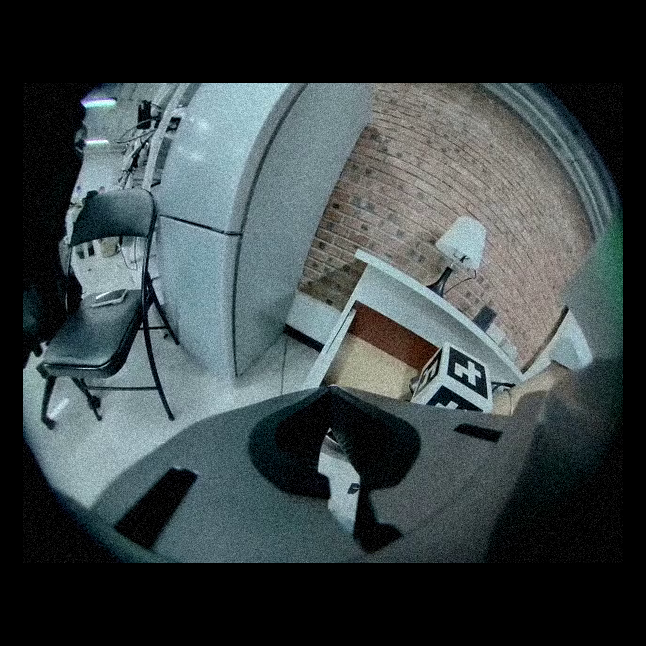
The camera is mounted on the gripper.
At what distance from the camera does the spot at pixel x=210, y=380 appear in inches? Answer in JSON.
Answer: {"result_in": 22.0}
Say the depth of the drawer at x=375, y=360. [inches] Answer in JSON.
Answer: {"result_in": 15.1}
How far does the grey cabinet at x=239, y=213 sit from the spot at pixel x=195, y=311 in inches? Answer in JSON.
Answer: {"result_in": 14.1}
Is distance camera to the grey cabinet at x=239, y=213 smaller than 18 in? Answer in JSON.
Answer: {"result": true}
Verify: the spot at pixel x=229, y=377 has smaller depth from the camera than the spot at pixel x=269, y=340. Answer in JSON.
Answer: {"result": true}
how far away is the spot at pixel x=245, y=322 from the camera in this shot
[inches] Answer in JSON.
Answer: {"result_in": 19.4}
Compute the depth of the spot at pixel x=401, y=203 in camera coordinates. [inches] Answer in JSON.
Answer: {"result_in": 21.0}
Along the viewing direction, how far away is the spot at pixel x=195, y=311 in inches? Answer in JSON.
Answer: {"result_in": 15.1}
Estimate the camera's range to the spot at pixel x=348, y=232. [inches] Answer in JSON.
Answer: {"result_in": 26.7}
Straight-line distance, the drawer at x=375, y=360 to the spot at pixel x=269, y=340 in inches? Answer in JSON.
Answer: {"result_in": 25.6}
